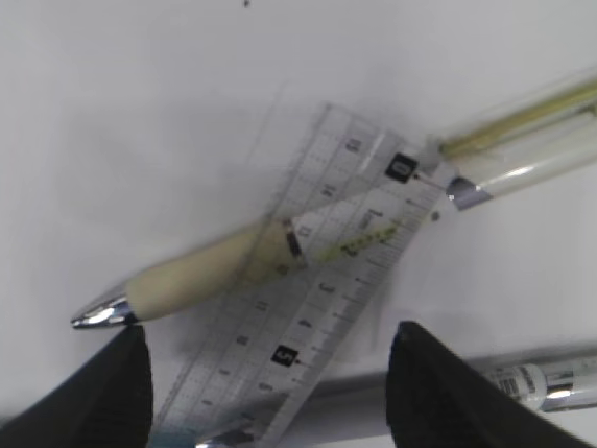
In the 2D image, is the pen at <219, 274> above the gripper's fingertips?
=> yes
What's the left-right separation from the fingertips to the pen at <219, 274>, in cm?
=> left 1.0 centimetres
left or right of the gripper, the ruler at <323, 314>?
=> right
